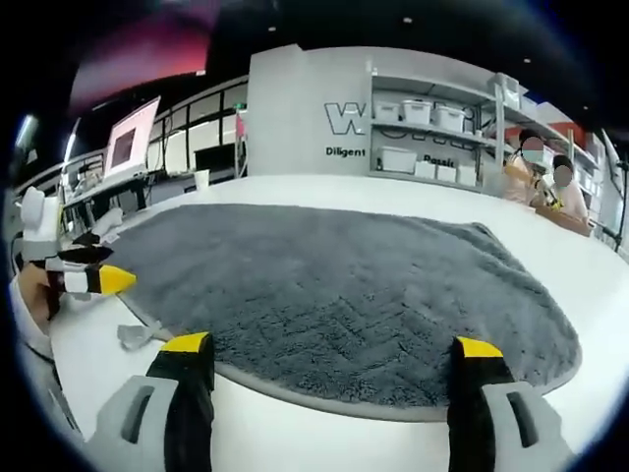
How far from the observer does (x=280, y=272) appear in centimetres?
18.7

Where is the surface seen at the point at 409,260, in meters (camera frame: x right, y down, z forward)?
(0.089, 0.015, 0.208)

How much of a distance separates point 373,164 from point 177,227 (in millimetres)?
2490

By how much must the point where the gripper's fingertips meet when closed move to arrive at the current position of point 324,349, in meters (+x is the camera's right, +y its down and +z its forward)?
(-0.012, 0.005, -0.017)

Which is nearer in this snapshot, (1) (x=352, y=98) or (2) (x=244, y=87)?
(1) (x=352, y=98)

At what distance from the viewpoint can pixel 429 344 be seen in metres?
0.107

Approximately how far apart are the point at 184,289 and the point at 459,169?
8.778 feet

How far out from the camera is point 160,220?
1.162 ft

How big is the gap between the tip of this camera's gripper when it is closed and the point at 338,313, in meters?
0.015

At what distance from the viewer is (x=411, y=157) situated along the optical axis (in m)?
2.046

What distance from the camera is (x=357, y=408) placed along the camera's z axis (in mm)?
76

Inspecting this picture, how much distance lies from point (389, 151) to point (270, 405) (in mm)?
2400

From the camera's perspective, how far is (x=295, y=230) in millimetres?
287

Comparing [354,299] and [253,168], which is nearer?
[354,299]

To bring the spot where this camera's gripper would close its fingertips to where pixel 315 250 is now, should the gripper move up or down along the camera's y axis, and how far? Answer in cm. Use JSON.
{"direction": "up", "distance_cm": 5.0}

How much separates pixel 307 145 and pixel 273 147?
0.494m

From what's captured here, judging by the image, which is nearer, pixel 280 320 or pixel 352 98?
pixel 280 320

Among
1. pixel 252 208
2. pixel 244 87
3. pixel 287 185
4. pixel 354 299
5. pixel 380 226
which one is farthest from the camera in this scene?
pixel 244 87

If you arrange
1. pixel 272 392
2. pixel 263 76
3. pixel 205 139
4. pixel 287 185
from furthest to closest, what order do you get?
pixel 205 139 > pixel 263 76 > pixel 287 185 > pixel 272 392

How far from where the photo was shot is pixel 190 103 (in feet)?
10.014

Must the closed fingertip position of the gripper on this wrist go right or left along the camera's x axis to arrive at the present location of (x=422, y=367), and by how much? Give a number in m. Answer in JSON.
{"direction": "right", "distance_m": 0.043}

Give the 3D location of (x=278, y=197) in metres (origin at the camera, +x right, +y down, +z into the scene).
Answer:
(-0.120, -0.124, 0.514)

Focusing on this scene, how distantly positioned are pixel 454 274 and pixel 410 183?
84.8 cm

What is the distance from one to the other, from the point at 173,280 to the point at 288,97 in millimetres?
3029

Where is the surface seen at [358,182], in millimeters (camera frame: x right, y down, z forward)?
(133, -256, 810)

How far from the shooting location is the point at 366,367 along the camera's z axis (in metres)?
0.098

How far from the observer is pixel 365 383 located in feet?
0.290
